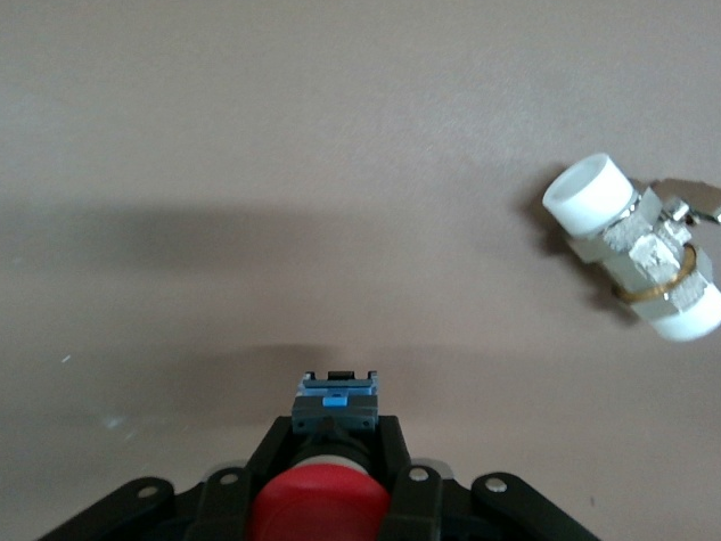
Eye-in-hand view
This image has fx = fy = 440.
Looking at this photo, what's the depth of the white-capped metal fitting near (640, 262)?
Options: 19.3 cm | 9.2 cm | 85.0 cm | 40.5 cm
19.3 cm

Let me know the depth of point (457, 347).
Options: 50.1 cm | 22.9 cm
22.9 cm

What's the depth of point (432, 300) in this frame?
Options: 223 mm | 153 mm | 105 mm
223 mm

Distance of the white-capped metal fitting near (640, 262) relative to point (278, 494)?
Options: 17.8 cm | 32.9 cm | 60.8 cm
17.8 cm

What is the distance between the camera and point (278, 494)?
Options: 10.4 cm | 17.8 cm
10.4 cm

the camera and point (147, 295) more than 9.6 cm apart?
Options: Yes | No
Yes

